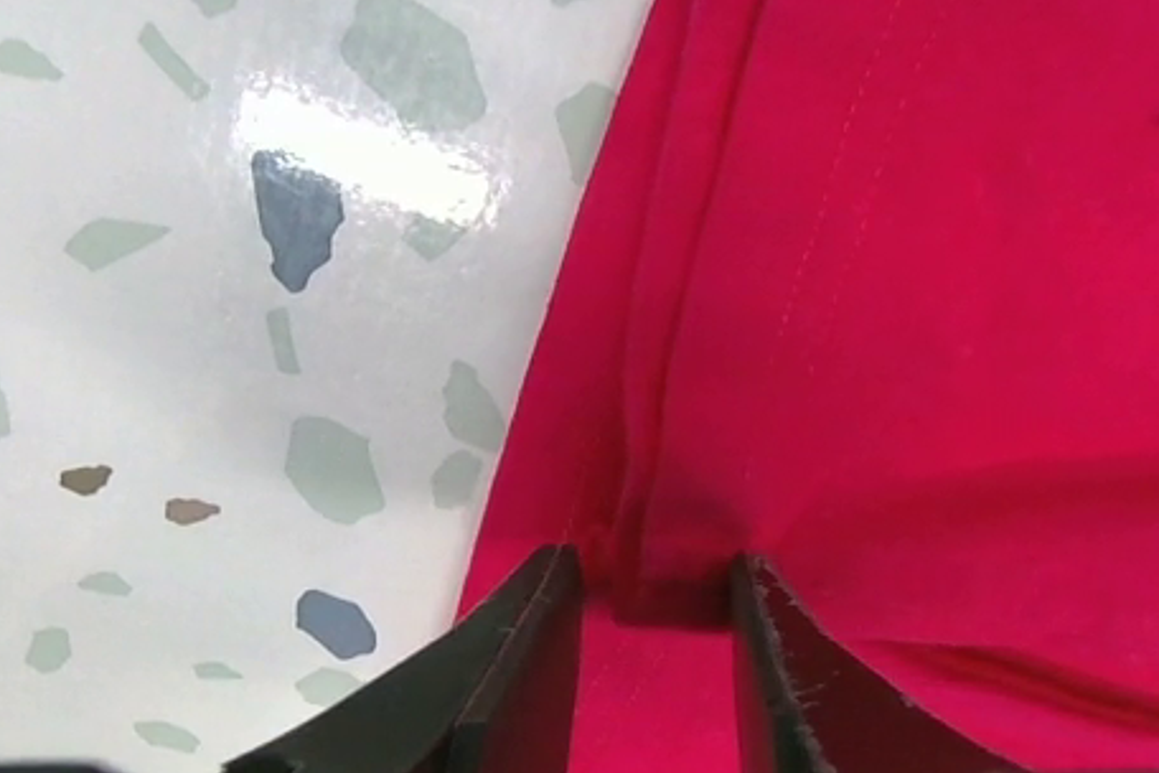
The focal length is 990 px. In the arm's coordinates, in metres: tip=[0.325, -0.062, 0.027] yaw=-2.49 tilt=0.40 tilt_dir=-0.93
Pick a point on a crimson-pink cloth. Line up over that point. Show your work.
Crimson-pink cloth: pixel (1033, 283)
Spot straight below the gripper: (654, 536)
Error right in the picture ≈ 0.054 m
Error up in the picture ≈ 0.042 m
Picture right, in the arm's axes = (cos(yaw), sin(yaw)) = (cos(-2.49), sin(-2.49)) = (-0.795, -0.606)
Picture up, in the arm's axes = (-sin(yaw), cos(yaw)) = (0.606, -0.795)
Move = error right × picture right + error up × picture up = 0.054 × (-0.795, -0.606) + 0.042 × (0.606, -0.795) = (-0.017, -0.066) m
Goal = tip + move = (0.325, -0.062) + (-0.017, -0.066) = (0.308, -0.128) m
Distance to move = √((-0.017)² + (-0.066)²) = 0.068 m
Lined up already (within 0.02 m)? 0.068 ≥ 0.02, so no
